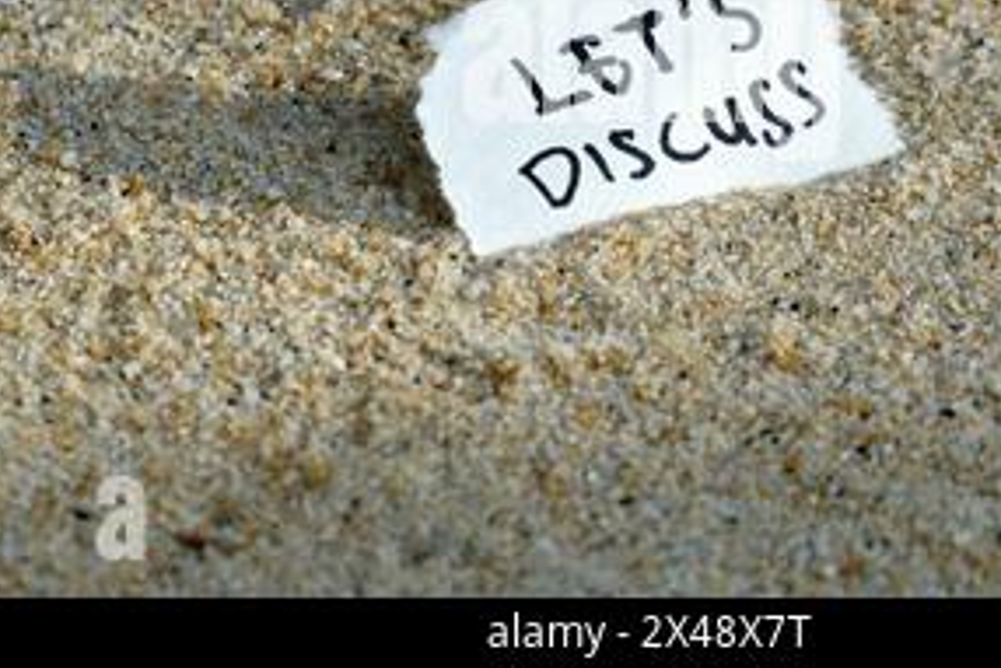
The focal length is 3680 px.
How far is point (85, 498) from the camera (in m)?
0.377
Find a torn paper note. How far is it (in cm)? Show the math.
Location: (642, 78)
Edges: (421, 127), (838, 36)
Span in pixels = √((838 - 421)² + (127 - 36)²) = 427 px
Real span ≈ 4.8 cm
Distance = focal length · real span / span in pixels = 3680 · 4.8 / 427 = 41.4 cm
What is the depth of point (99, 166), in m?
0.411
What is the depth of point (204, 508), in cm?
37.6
